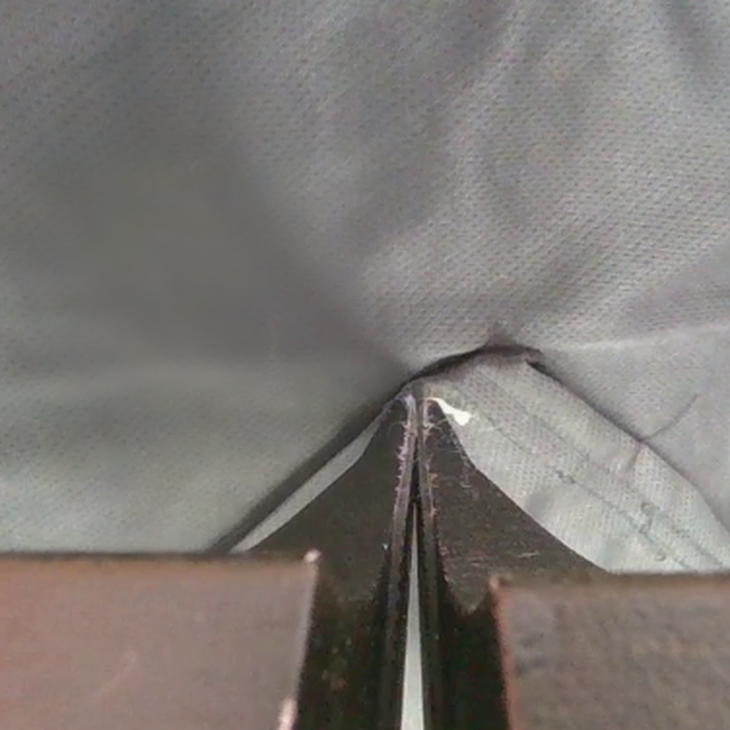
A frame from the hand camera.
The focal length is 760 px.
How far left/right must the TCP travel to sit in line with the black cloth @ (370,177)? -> From here, 0.7 cm to the left.
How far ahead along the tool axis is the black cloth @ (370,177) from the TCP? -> 1.5 cm more.
